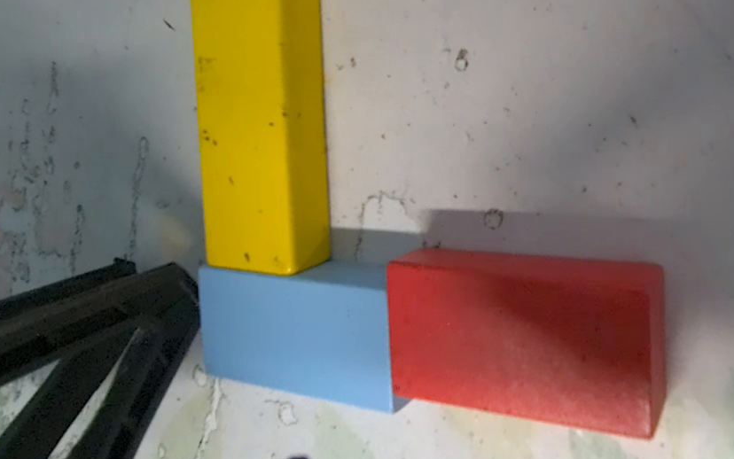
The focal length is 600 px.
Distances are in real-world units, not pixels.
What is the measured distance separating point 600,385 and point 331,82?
0.094 metres

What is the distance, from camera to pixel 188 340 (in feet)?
0.617

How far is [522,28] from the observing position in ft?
0.407

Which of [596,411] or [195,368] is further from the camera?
[195,368]

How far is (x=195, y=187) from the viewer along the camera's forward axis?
19.7 centimetres

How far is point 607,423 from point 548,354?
17 millimetres

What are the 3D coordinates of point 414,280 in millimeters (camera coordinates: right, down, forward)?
(12, 10, 136)

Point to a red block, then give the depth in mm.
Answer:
(524, 340), 123 mm

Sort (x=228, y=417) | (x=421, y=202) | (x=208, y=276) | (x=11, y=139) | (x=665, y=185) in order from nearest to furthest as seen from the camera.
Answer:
(x=665, y=185) → (x=421, y=202) → (x=208, y=276) → (x=228, y=417) → (x=11, y=139)

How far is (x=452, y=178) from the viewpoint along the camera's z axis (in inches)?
5.60

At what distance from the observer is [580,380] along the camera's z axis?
0.117 metres

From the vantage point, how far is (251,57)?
153 millimetres

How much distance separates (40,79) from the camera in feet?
0.760

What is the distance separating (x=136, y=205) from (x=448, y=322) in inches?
4.77

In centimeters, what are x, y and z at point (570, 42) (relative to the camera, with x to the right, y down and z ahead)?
(4.3, -3.7, 11.8)

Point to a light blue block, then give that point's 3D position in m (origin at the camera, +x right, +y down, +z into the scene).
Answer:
[292,340], at (-0.016, 0.024, 0.162)

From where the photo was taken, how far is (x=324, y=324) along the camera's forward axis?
15.4 centimetres

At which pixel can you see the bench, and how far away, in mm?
(692, 1), 101 mm

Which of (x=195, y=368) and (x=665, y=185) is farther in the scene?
(x=195, y=368)

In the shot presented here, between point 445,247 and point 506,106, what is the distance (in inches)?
1.42

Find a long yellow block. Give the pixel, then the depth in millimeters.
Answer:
[255,73], 153 millimeters
